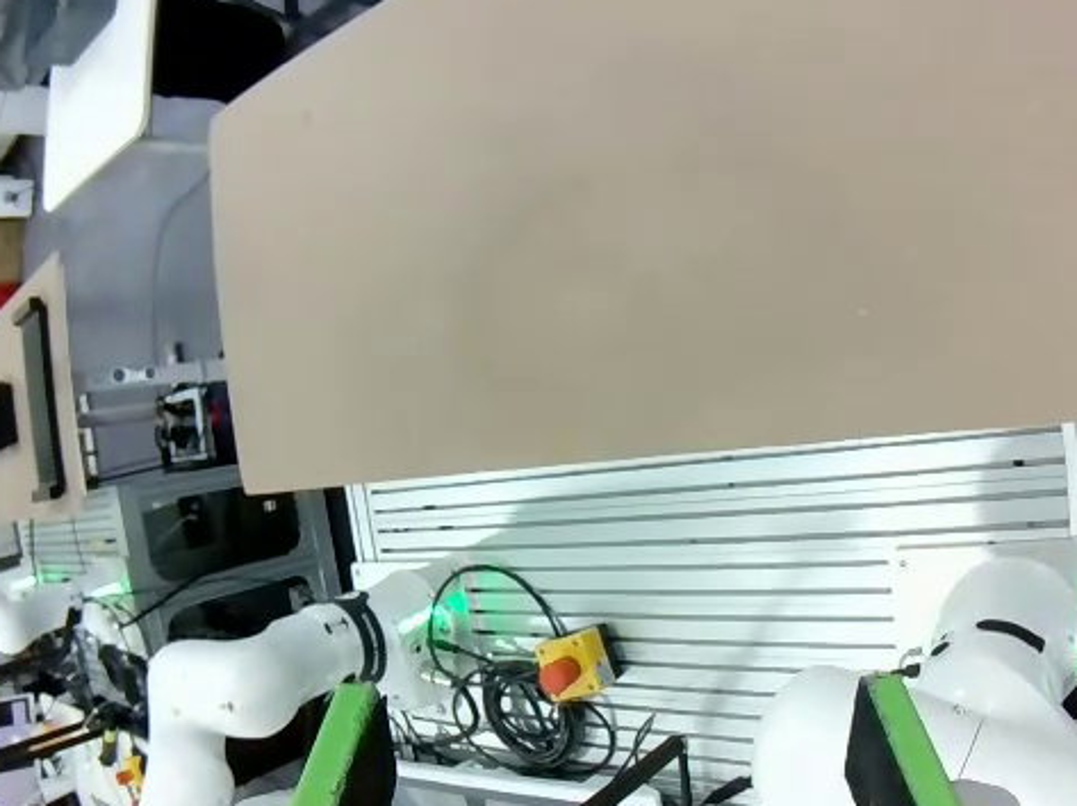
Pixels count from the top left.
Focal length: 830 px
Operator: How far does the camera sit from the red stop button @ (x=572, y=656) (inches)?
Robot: Approx. 37.9 inches.
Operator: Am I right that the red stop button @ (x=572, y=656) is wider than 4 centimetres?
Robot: Yep.
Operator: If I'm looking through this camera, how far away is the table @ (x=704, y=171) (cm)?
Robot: Approx. 70.2 centimetres.
